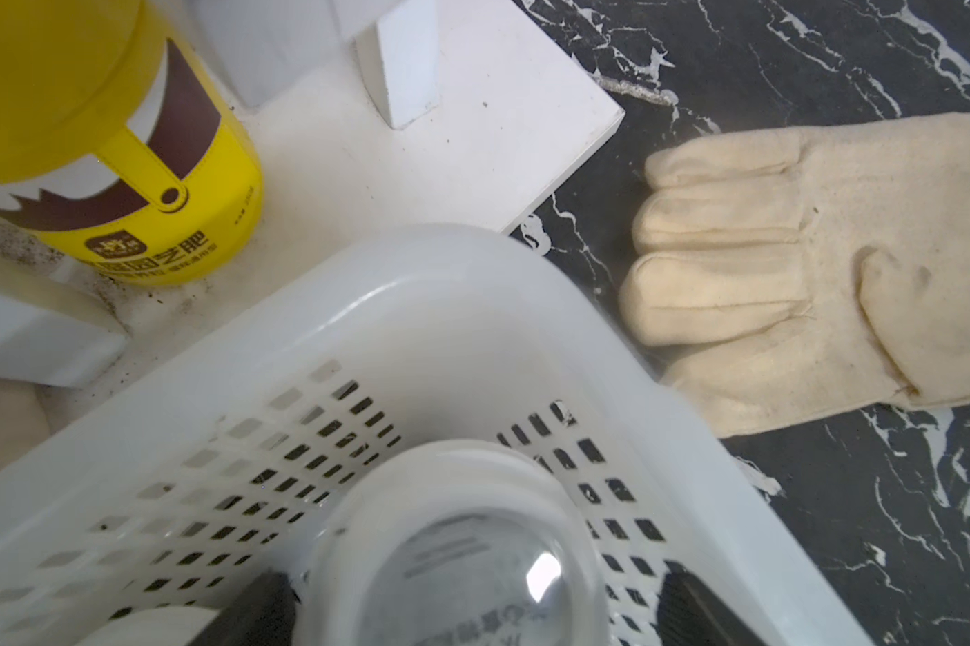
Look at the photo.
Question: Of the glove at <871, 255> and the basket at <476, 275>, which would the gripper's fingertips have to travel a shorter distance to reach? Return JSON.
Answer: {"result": "basket"}

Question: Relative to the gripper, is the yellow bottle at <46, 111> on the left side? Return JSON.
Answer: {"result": true}

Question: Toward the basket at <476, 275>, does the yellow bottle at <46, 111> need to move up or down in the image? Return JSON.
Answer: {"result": "down"}

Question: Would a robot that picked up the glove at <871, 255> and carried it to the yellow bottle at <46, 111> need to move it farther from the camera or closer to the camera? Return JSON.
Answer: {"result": "closer"}

